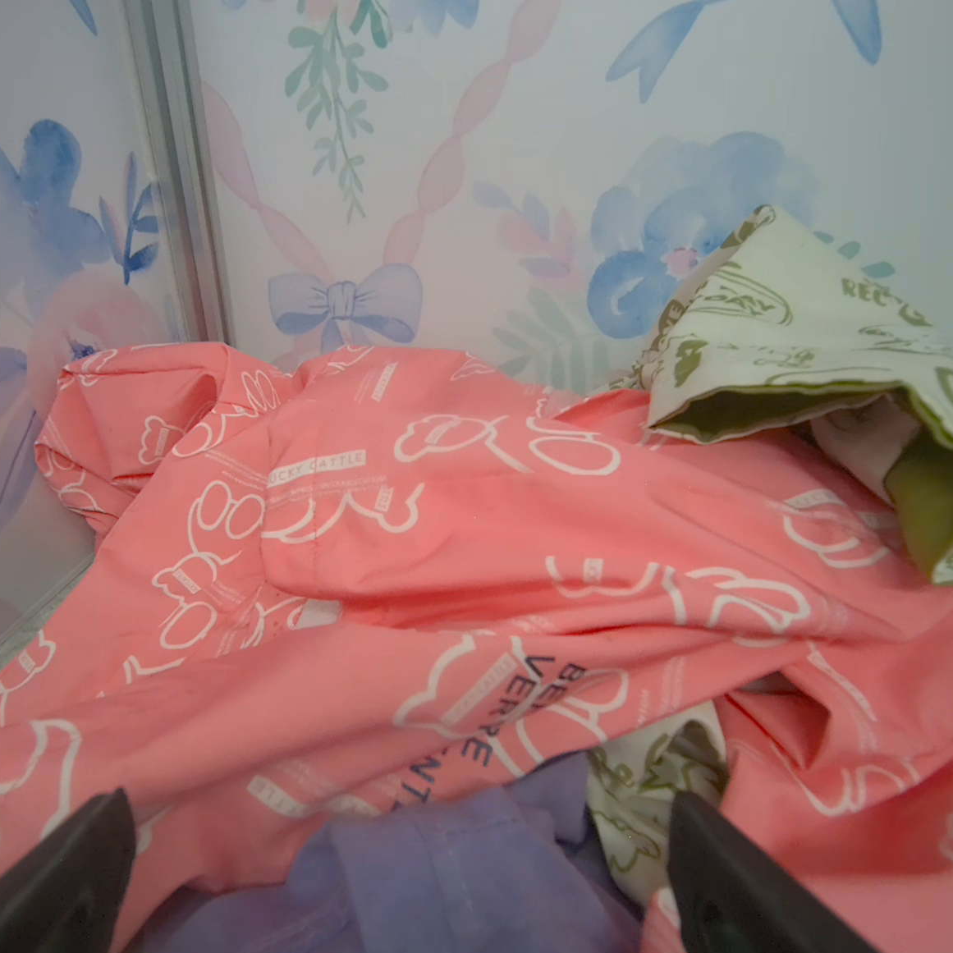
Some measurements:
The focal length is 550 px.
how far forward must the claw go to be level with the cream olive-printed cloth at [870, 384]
0.077 meters
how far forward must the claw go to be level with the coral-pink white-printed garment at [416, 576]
0.075 meters
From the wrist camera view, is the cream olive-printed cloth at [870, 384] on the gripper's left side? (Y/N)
N
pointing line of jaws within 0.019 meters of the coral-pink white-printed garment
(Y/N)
Y
